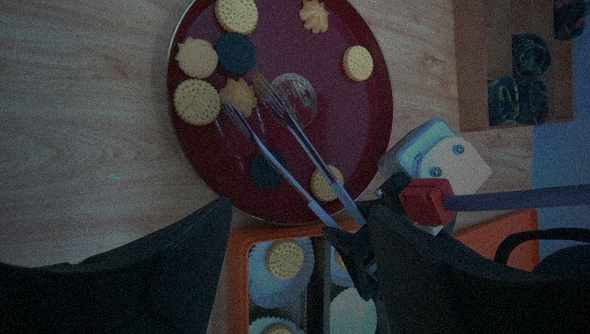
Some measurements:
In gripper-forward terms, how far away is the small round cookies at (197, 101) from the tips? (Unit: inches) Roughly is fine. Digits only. 7
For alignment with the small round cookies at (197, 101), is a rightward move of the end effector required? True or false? false
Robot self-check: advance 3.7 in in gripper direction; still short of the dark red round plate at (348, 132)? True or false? true
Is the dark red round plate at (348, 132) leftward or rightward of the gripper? right
